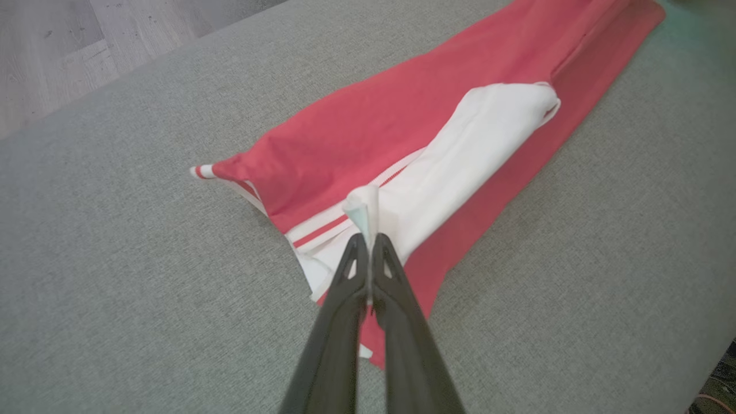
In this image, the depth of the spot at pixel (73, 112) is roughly 22.7 centimeters.
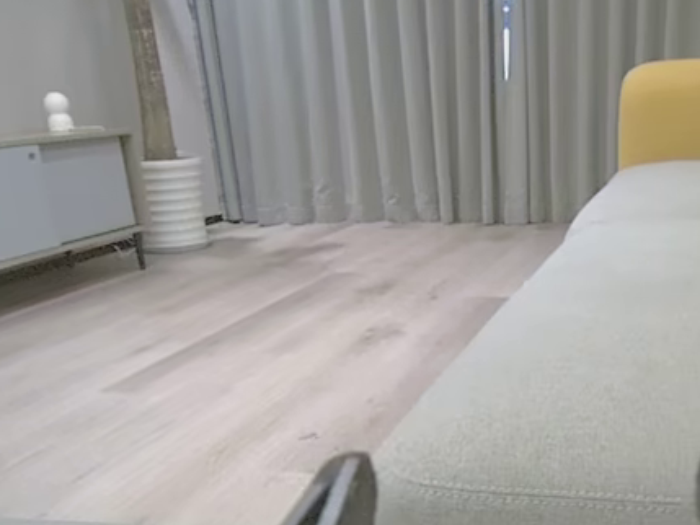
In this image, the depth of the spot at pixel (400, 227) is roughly 378.6 centimeters.
